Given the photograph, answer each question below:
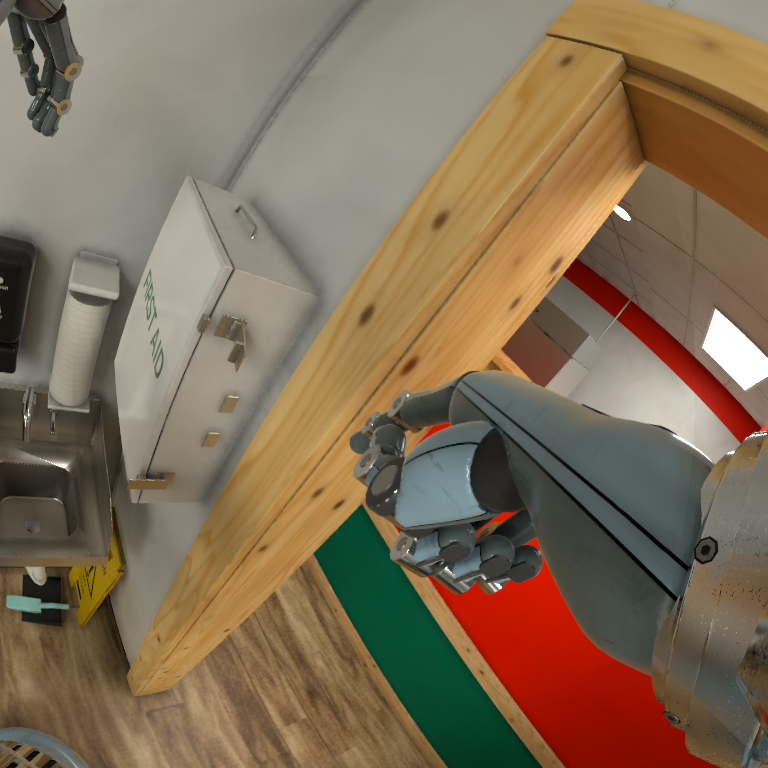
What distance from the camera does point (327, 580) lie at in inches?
82.33

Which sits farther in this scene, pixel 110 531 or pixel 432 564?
pixel 110 531

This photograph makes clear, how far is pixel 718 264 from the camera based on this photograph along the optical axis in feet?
4.50

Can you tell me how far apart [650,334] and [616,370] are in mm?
554

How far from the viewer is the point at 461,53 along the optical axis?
1.174 ft

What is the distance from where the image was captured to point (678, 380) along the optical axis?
3292mm

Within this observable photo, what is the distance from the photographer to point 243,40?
50.8 cm

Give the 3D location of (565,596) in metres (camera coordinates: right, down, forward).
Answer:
(0.035, 0.041, 0.064)

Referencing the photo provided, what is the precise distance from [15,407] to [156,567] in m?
0.56

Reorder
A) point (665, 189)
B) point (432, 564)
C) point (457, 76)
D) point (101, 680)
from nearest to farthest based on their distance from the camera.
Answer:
point (432, 564)
point (457, 76)
point (101, 680)
point (665, 189)

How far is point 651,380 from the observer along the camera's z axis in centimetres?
349.1

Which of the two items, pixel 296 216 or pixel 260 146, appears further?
pixel 260 146

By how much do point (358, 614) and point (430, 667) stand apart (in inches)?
20.08

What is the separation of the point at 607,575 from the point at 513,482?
0.154ft

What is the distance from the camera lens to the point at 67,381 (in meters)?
0.68

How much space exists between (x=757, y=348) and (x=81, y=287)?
2955 millimetres

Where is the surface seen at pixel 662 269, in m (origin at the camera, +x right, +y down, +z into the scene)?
(1.869, -0.769, 2.127)

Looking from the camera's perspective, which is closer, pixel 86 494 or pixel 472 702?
pixel 86 494

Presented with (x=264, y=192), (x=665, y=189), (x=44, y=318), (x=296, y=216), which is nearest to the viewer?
(x=296, y=216)

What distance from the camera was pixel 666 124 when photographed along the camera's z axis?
24.2 centimetres

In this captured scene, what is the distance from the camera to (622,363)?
146.57 inches

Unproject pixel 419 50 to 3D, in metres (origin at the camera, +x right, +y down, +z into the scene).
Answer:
(0.049, -0.456, 0.406)

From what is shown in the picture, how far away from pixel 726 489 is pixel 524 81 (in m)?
0.39
